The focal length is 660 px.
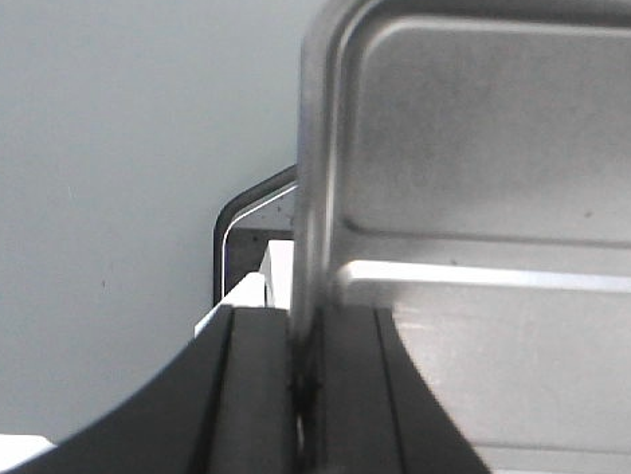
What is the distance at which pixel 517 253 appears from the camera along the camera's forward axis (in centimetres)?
12.1

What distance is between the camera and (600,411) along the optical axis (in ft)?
0.443

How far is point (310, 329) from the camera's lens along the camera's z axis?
115 millimetres

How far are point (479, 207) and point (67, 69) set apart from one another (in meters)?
0.911

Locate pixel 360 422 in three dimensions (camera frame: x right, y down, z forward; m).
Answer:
(0.006, 0.024, 0.088)

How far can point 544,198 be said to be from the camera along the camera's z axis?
117mm

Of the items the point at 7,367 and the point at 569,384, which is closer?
the point at 569,384

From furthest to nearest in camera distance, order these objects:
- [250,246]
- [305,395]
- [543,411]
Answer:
[250,246] > [543,411] > [305,395]

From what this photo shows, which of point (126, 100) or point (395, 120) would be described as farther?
point (126, 100)

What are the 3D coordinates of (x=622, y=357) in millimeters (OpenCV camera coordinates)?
(58, 23, 130)

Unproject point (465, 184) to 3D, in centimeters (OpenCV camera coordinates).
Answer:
(2.6, -0.9, 11.5)

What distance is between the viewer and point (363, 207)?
11.6cm

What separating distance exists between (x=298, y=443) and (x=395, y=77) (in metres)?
0.061

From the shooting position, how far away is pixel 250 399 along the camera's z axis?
0.096 meters

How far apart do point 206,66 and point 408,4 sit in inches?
33.19

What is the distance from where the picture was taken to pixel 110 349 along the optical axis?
1036 mm

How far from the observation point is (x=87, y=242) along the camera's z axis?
972 millimetres

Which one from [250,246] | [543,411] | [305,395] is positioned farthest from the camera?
[250,246]

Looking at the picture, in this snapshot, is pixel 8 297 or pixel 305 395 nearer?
pixel 305 395

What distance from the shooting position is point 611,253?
12.2 centimetres

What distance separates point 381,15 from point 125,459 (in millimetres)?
78

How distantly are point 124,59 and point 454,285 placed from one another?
87.5cm
